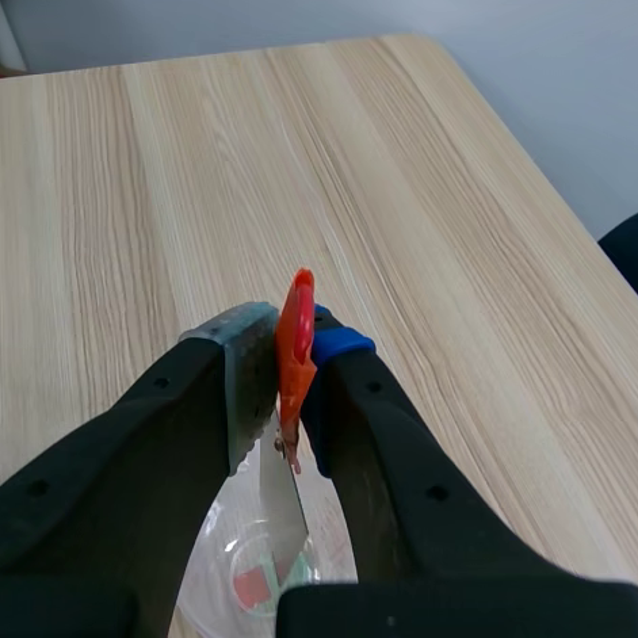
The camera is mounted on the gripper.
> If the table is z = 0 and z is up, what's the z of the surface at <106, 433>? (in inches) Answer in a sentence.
Relative to the table, the height of the surface at <106, 433> is 11.5 inches.
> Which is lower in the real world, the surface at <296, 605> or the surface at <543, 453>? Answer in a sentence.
The one that's lower is the surface at <543, 453>.
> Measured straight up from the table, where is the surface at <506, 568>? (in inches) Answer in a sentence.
Relative to the table, the height of the surface at <506, 568> is 12.1 inches.
